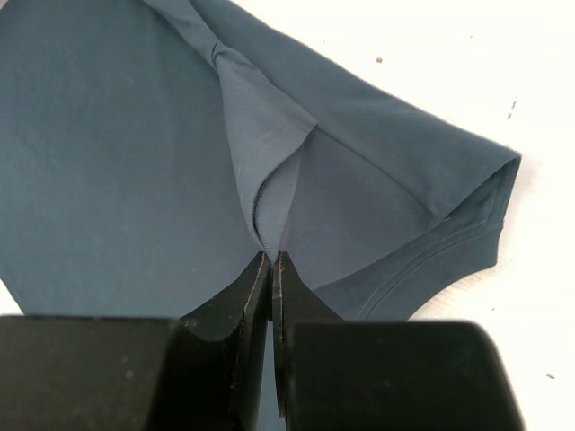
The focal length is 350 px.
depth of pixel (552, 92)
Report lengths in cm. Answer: 25.6 cm or so.
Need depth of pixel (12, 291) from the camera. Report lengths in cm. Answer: Roughly 37.7 cm from the viewpoint.
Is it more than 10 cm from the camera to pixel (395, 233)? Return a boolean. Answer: True
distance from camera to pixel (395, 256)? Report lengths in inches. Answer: 10.5 in, roughly.
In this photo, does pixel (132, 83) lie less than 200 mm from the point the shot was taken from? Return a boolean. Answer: False
